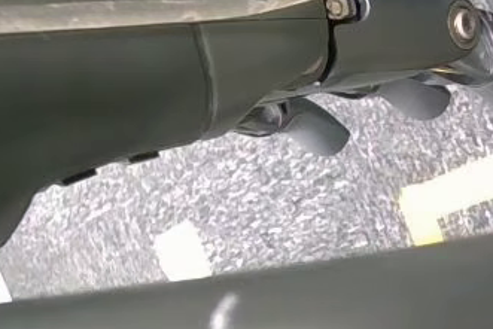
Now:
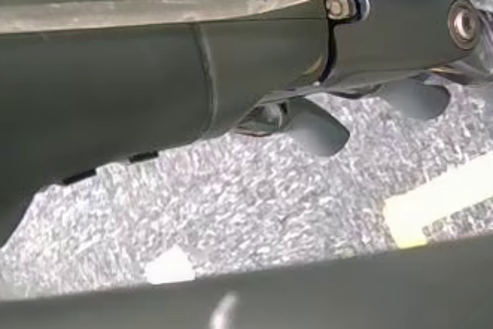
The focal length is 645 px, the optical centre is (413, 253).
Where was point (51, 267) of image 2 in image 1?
[61, 233]
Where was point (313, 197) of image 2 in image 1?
[328, 180]
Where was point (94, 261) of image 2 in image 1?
[104, 230]
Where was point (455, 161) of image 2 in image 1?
[475, 153]
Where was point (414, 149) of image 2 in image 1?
[435, 139]
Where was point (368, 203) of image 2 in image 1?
[384, 190]
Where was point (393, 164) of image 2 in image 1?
[412, 152]
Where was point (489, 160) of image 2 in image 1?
out of view
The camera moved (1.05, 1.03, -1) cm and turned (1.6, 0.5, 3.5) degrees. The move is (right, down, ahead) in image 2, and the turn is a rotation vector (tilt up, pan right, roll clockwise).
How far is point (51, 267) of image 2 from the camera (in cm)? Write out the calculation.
Same point in image 1: (61, 233)
Lens distortion: small
Without the rotation = (61, 233) rotated by (-1.6, -0.5, -3.5) degrees = (54, 273)
Parallax in y = 273 - 267 = 6 px, too small to triangulate
Depth by eye ≈ 132.2 cm
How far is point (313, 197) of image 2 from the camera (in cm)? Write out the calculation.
Same point in image 1: (328, 180)
Lens distortion: small
Without the rotation = (328, 180) rotated by (-1.6, -0.5, -3.5) degrees = (319, 204)
Parallax in y = 204 - 197 = 7 px, too small to triangulate
Depth by eye ≈ 89.2 cm
